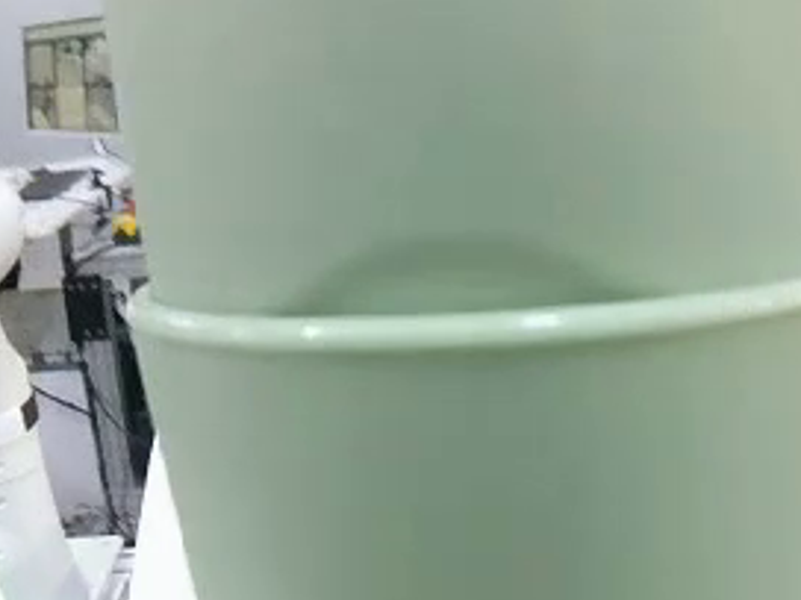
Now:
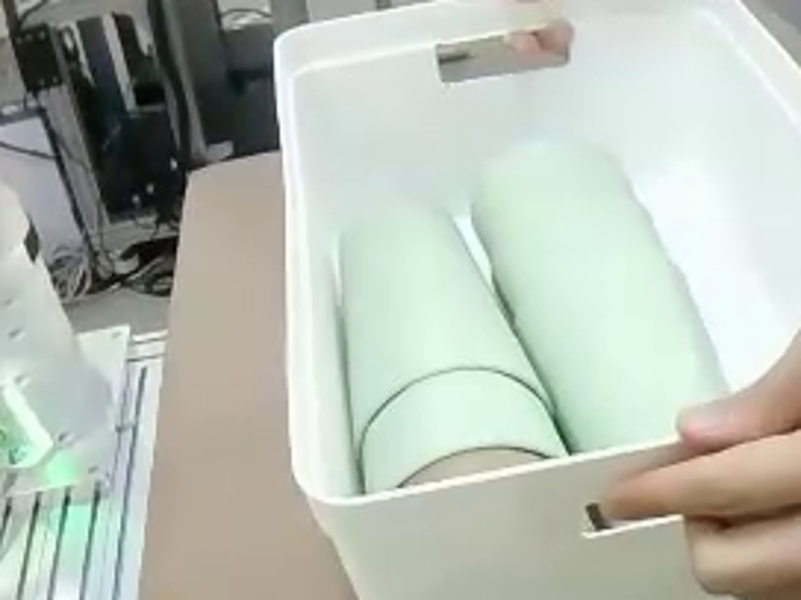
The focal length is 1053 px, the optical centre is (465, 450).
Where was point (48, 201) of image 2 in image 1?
[77, 457]
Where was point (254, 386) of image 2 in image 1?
hidden
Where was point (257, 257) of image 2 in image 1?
hidden
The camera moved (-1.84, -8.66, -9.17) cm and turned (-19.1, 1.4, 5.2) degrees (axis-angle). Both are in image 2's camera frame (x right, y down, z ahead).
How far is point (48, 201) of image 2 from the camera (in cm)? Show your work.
Match in image 1: (77, 457)
Lens distortion: too large to triangulate
Depth ≈ 246.5 cm
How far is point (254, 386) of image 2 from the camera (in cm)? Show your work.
Match in image 1: hidden, so can't triangulate
Depth ≈ 79.5 cm
